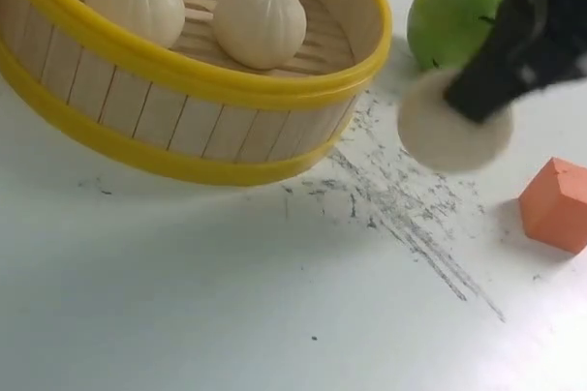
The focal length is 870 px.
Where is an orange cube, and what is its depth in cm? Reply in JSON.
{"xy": [563, 200], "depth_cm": 49.1}
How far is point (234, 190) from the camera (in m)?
0.460
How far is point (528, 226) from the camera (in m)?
0.514
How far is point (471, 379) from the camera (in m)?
0.424
